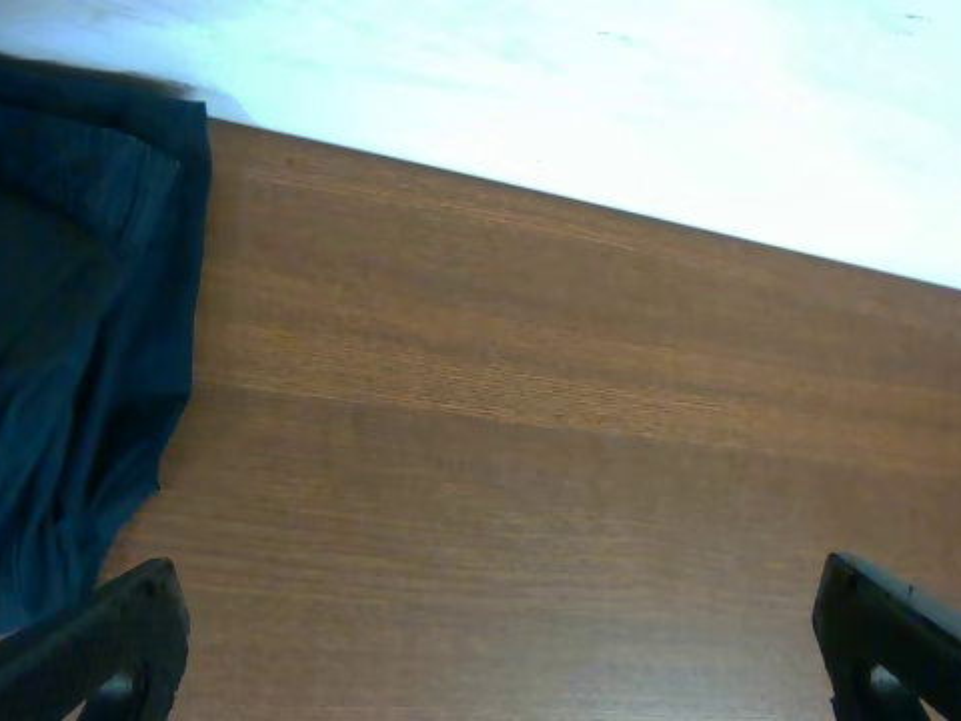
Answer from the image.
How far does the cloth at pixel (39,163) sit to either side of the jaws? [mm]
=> left: 213 mm
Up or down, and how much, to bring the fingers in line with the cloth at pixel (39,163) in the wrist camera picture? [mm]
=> up: 25 mm
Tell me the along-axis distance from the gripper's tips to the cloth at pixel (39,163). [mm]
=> 231 mm
